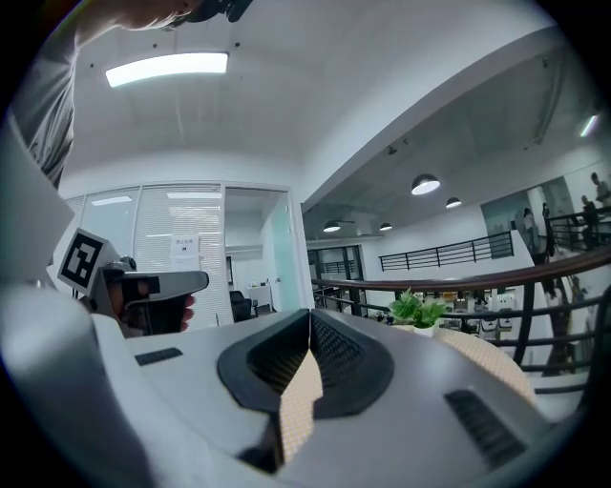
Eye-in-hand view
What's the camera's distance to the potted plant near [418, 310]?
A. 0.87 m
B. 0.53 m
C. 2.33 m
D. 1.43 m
B. 0.53 m
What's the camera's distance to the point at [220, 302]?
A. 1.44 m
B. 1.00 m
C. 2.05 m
A. 1.44 m
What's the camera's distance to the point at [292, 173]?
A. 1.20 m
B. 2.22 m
B. 2.22 m
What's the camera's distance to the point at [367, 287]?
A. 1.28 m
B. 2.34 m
A. 1.28 m
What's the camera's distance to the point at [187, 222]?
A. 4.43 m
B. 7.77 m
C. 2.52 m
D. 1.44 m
D. 1.44 m
